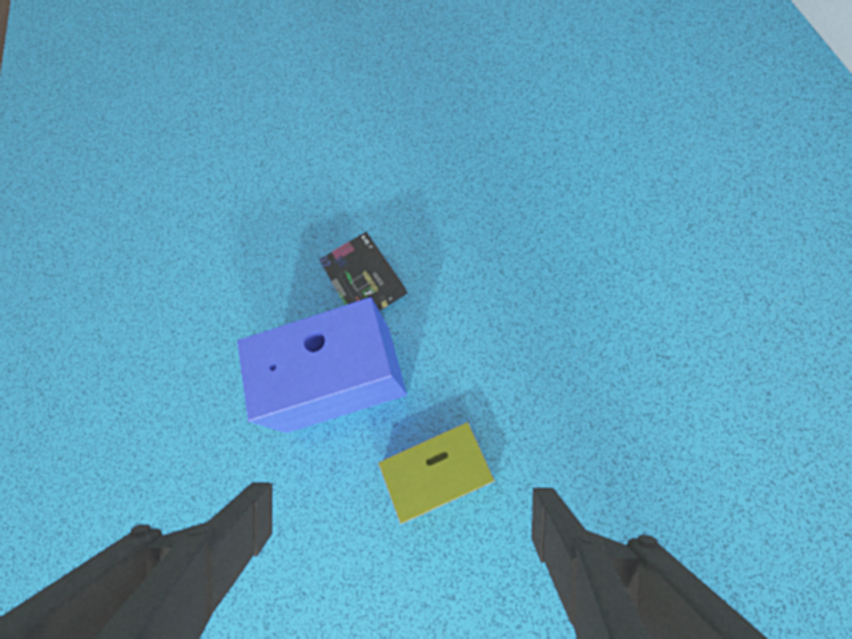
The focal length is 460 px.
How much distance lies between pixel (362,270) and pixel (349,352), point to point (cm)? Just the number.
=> 11
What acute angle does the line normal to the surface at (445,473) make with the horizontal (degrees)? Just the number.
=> 90
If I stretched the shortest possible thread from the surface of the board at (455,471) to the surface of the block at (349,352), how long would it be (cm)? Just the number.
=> 4
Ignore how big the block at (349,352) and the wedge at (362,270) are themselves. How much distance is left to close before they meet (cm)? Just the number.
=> 1
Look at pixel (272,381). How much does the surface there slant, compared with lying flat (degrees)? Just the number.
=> 0
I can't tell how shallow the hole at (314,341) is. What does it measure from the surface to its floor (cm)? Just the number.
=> 3
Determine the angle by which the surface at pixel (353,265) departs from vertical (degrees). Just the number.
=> 81
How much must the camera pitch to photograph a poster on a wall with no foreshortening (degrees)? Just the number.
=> 68
